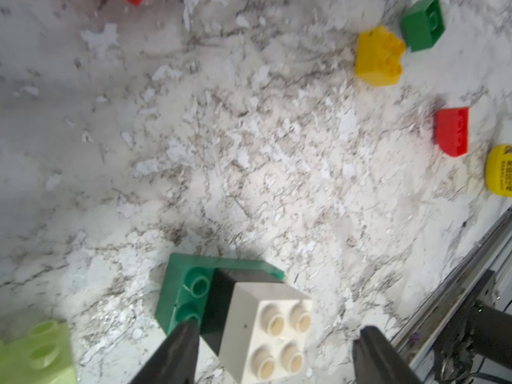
1. From this photo, how wide is the white square plastic brick at (268, 315)?
3.7 centimetres
2. Estimate the distance from the camera to the white square plastic brick at (268, 315).
11.9 centimetres
